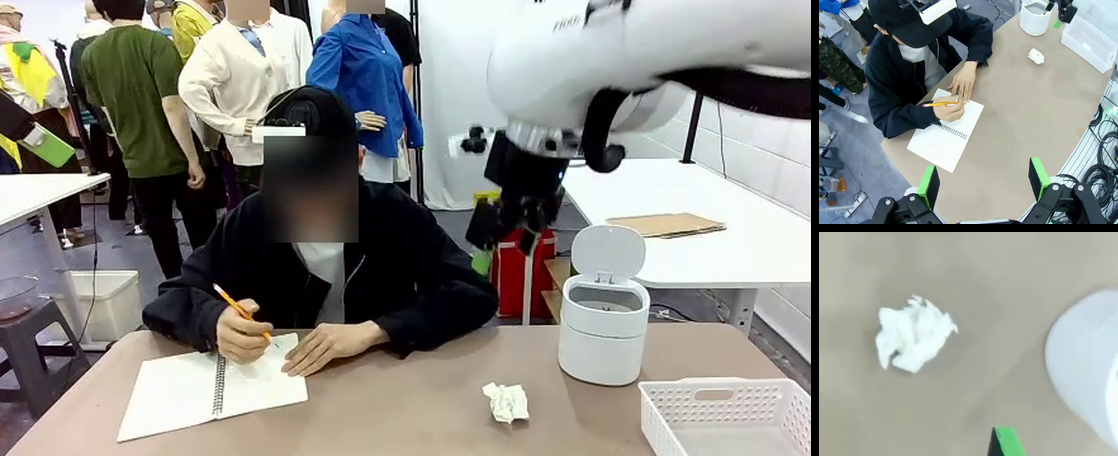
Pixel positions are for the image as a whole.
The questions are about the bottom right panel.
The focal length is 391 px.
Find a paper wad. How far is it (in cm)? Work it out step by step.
Position in the image: (913, 334)
Edges: (879, 361), (933, 306)
Apparent span = sqrt((933 - 879)^2 + (361 - 306)^2) = 77 px
Real span ≈ 7.4 cm
Distance from the camera = focal length * real span / apparent span = 391 * 7.4 / 77 = 37.6 cm
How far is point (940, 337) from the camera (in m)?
0.36
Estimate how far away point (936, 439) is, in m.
0.40
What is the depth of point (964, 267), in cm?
37.1
